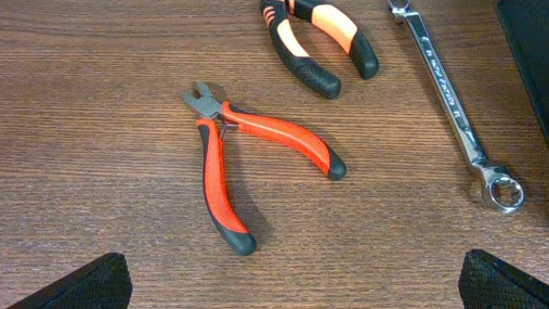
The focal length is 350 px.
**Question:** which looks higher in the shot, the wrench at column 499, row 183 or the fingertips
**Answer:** The wrench at column 499, row 183 is higher in the shot.

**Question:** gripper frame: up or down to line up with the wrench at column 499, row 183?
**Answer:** You'd move down.

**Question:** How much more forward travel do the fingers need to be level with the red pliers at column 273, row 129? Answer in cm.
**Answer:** Estimated 11.3 centimeters.

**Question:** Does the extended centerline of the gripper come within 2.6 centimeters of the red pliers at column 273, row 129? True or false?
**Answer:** True

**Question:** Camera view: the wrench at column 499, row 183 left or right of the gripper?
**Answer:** Looks like right.

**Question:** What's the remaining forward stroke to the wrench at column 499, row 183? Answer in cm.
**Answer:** 9.2 centimeters forward.

